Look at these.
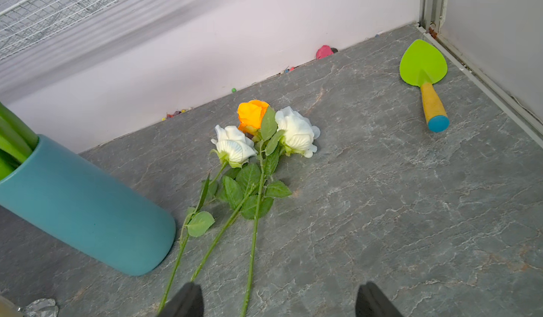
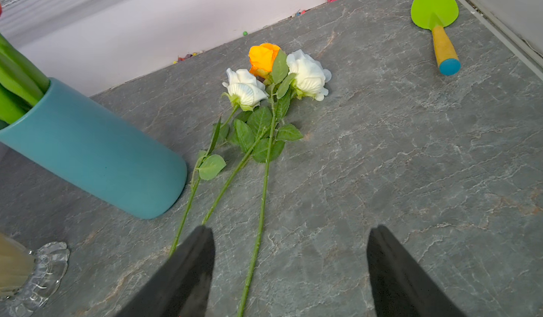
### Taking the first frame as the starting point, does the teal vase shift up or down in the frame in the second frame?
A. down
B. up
B

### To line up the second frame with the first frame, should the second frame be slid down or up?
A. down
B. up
A

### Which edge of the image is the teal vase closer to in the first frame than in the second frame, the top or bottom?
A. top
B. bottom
B

